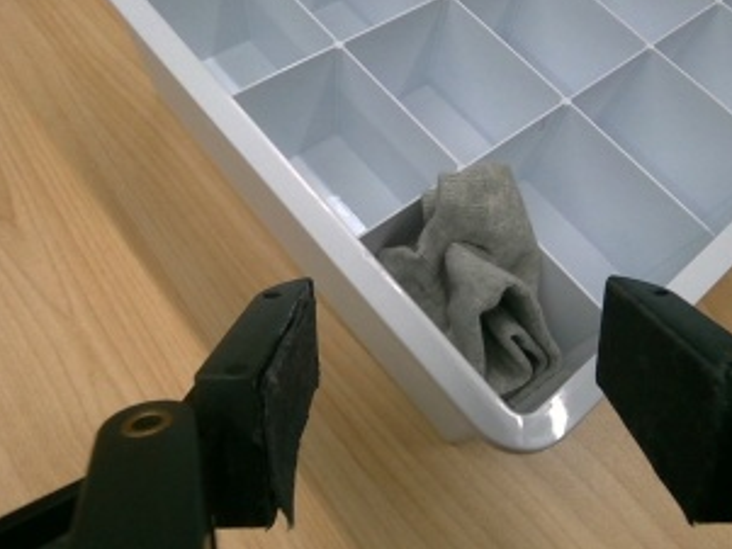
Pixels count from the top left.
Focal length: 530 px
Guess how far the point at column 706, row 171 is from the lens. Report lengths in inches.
Seen from the camera, the point at column 706, row 171 lies at a depth of 9.1 in.
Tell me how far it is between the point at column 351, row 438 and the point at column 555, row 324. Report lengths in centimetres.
Measured in 3D, the distance from the point at column 351, row 438 to the point at column 555, row 324 is 8.7 cm.
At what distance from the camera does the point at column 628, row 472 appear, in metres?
The point at column 628, row 472 appears at a camera distance of 0.199 m.
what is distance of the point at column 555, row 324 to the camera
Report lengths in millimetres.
The estimated depth of the point at column 555, row 324 from the camera is 187 mm.
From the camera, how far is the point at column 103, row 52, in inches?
From the viewpoint of this photo, the point at column 103, row 52 is 10.6 in away.
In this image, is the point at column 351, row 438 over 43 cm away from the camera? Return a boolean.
False
